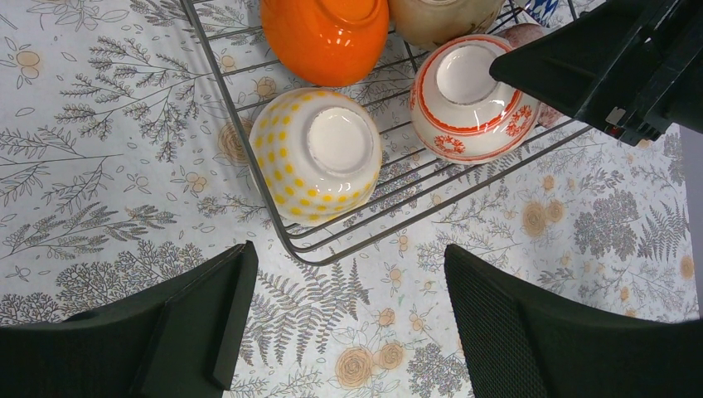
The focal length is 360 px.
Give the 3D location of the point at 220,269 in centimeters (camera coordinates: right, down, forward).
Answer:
(-4.1, 2.0, 11.0)

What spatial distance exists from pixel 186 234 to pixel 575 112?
0.29m

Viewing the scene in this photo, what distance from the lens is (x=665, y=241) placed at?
0.57m

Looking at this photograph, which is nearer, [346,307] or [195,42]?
[195,42]

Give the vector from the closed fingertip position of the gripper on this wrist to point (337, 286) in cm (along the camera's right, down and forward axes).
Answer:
(-1.3, 6.2, 19.4)

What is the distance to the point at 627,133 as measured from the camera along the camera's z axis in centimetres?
22.0

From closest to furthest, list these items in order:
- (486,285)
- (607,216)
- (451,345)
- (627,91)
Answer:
(486,285)
(627,91)
(451,345)
(607,216)

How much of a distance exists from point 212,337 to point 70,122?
0.839ft

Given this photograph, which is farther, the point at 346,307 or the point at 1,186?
the point at 346,307

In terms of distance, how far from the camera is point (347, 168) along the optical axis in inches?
10.61

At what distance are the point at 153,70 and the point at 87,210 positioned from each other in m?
0.12

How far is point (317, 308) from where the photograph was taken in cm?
33.4

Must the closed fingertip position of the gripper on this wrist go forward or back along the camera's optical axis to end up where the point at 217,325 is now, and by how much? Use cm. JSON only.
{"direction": "back", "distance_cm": 4.3}

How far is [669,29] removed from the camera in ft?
0.61

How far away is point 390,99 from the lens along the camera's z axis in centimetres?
37.7

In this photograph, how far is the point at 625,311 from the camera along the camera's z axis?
52.2 cm

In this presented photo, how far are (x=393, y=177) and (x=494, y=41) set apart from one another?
15.5cm

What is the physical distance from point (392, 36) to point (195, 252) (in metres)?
0.29

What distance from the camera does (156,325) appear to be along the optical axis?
7.4cm

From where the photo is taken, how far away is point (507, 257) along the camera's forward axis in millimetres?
433

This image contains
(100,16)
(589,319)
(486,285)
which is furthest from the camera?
(100,16)

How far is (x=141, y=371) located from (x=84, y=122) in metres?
0.27

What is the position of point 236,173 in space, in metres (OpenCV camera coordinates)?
(-0.102, -0.025, 0.311)

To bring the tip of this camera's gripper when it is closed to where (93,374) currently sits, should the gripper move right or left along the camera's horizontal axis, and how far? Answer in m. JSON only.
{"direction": "left", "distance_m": 0.040}

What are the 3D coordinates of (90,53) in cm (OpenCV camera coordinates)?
(-20.2, -11.5, 27.2)

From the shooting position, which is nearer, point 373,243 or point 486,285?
point 486,285

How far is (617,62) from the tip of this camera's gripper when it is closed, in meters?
0.18
